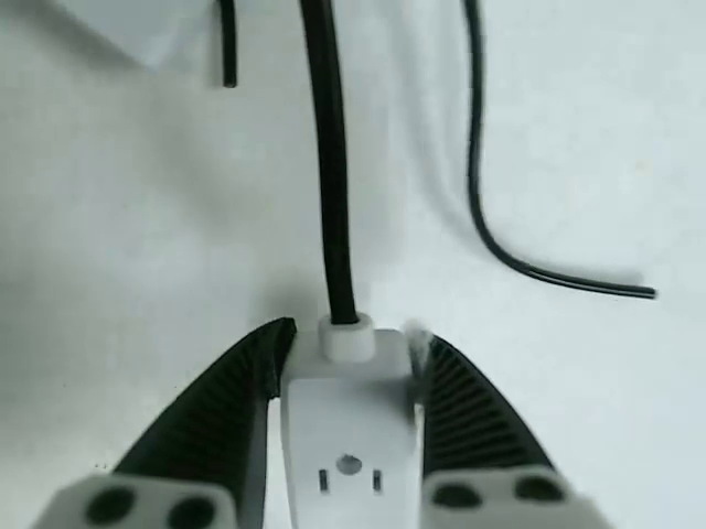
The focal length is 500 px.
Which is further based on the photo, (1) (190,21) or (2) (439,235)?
(2) (439,235)

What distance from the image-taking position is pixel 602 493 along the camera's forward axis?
0.192 meters

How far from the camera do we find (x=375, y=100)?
0.136 meters

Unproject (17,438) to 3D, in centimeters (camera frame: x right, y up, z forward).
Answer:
(-10.5, -5.7, 16.0)

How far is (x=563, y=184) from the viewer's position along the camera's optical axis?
150 millimetres

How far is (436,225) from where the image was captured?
0.150 metres

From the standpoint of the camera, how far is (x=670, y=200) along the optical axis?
155 millimetres

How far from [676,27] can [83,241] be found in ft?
0.576

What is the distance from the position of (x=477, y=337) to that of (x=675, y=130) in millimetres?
85

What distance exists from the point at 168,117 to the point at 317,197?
45 millimetres

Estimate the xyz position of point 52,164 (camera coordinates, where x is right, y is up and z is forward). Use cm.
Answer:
(-7.8, 2.5, 13.4)

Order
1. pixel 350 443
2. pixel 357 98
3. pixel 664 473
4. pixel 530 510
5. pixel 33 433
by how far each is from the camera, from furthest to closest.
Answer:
pixel 664 473 > pixel 33 433 > pixel 357 98 > pixel 350 443 > pixel 530 510

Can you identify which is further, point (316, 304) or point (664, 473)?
point (664, 473)

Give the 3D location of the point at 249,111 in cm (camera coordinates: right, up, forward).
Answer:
(-2.6, 3.9, 13.4)

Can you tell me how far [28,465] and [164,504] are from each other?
0.126 meters

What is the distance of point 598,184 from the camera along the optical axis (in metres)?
0.151

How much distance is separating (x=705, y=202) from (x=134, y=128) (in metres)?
0.170

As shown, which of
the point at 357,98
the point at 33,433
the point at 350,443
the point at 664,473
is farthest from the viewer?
the point at 664,473

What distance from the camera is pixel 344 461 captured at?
11.8 centimetres

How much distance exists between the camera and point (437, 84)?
5.36 inches

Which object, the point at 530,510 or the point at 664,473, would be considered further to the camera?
the point at 664,473

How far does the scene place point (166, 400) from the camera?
0.527ft

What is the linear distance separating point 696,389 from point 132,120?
0.676 feet
